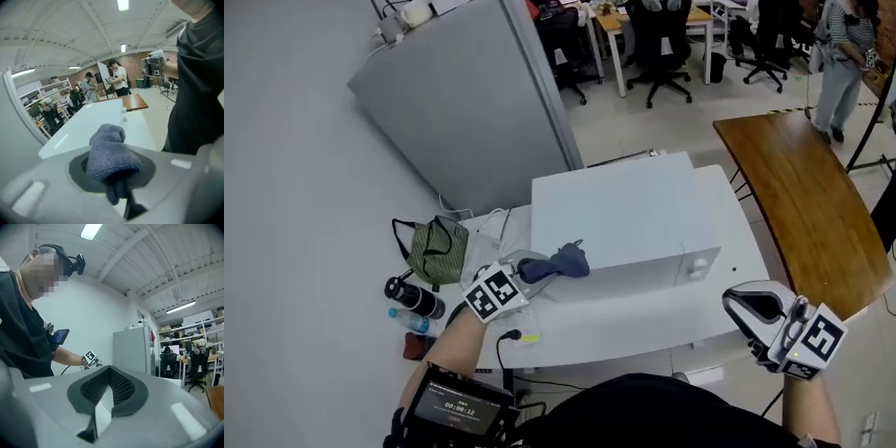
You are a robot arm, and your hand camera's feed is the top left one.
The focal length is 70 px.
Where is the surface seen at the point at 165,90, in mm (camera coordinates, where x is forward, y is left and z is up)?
(2440, -2426, 936)

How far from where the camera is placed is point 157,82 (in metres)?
3.84

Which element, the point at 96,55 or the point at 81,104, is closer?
the point at 81,104

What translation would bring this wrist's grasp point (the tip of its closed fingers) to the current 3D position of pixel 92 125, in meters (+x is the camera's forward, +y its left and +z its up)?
(0.130, 0.075, 0.001)

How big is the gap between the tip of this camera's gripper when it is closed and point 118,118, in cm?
13.5

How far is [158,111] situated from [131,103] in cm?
124.4

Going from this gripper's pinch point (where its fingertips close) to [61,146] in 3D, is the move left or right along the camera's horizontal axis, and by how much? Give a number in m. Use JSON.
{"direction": "left", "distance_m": 0.164}

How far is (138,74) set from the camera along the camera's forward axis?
3885 millimetres

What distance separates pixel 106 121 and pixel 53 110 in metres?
1.81

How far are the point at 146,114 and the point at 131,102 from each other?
3.202 feet

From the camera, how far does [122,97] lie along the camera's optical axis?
1.30m

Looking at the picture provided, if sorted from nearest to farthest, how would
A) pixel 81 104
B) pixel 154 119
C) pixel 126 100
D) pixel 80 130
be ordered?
pixel 80 130
pixel 126 100
pixel 154 119
pixel 81 104

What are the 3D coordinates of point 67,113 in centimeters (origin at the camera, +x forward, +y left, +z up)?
(253.2, 194.6, -7.0)

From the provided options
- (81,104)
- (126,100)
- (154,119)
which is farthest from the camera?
(81,104)

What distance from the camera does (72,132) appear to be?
226 millimetres

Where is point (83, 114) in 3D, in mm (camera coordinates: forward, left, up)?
(343, 160, -16)

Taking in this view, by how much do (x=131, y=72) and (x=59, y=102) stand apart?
454.5 centimetres

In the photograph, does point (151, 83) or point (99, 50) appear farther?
point (151, 83)

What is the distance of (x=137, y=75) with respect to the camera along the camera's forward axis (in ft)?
12.91

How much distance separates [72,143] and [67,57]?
13.052 feet

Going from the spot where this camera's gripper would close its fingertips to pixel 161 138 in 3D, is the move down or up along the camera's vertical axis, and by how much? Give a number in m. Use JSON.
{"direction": "down", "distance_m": 0.423}

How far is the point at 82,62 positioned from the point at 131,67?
11.060ft

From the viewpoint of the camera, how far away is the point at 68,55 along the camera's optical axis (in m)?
2.12

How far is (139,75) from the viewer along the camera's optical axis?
3909 millimetres

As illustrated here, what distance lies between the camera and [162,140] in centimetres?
96.7

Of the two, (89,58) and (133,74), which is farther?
(133,74)

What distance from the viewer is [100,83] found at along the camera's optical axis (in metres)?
4.39
